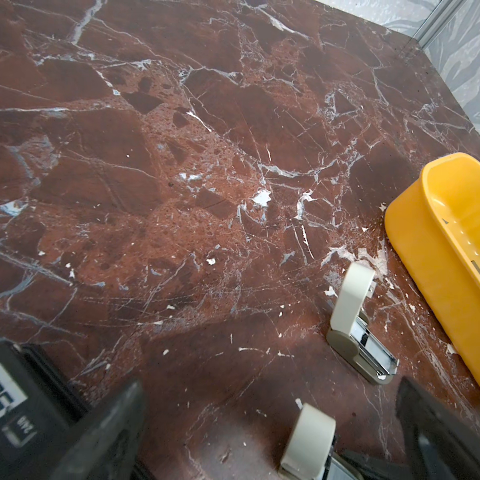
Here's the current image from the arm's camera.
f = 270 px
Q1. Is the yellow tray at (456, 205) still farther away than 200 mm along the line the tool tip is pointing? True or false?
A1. True

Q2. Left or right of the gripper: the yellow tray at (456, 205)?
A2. Right

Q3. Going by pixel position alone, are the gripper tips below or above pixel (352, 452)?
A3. Above

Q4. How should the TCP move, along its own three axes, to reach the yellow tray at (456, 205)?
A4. 251 mm to the right, 35 mm down and 272 mm forward

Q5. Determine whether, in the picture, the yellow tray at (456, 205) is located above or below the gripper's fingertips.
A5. Above

